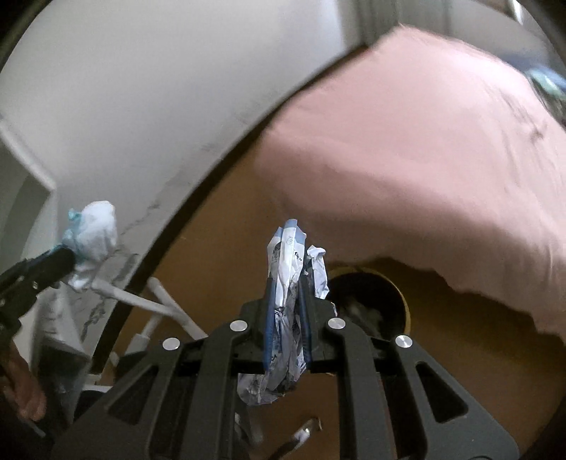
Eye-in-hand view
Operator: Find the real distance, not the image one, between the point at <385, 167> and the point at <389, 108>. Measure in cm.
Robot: 22.8 cm
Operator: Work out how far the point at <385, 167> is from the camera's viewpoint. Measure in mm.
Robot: 336 mm
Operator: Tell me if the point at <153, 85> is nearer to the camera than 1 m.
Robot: Yes
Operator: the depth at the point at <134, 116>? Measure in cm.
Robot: 57.2 cm
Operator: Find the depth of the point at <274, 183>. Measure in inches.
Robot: 19.6 in
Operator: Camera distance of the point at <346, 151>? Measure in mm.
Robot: 379 mm
